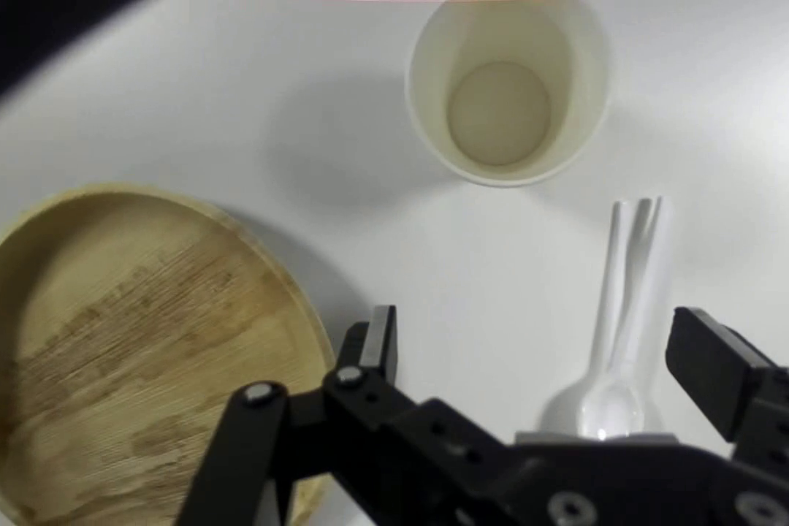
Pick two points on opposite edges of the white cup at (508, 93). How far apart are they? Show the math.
Real size: about 7.6 cm
Edges: (405, 93), (607, 93)
Apparent size = 607 - 405 = 202 px
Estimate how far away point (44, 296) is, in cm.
32.6
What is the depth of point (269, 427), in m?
0.096
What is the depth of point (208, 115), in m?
0.302
